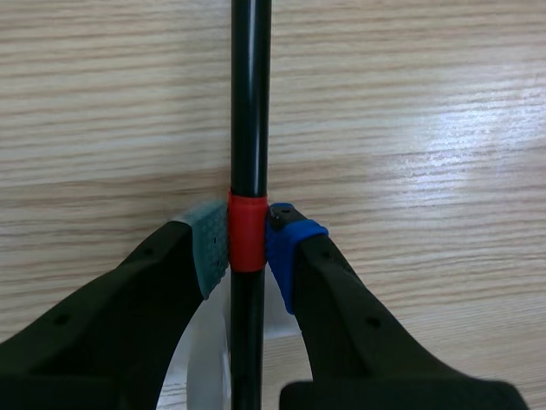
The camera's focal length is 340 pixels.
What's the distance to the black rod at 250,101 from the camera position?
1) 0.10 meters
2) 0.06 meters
1) 0.10 meters
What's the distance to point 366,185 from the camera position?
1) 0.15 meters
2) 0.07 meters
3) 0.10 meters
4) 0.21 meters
1) 0.15 meters
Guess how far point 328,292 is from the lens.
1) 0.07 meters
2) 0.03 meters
1) 0.07 meters
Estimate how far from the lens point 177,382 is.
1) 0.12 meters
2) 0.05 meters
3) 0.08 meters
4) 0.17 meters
4) 0.17 meters
